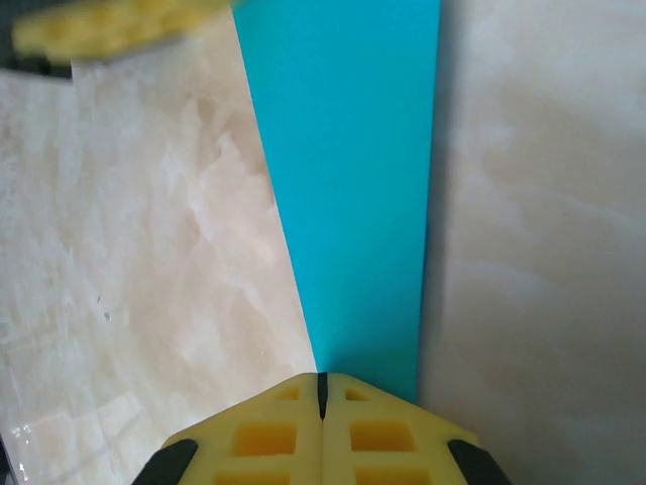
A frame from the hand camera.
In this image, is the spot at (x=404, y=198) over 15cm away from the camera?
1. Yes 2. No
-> 2
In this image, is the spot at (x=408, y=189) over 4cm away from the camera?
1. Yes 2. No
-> 1
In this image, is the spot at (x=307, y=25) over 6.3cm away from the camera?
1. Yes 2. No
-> 1
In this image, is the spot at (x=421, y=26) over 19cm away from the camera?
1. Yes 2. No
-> 2
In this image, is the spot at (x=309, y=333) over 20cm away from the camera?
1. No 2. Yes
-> 1
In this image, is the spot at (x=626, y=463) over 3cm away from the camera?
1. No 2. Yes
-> 2
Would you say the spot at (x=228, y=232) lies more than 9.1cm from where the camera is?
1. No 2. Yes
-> 2
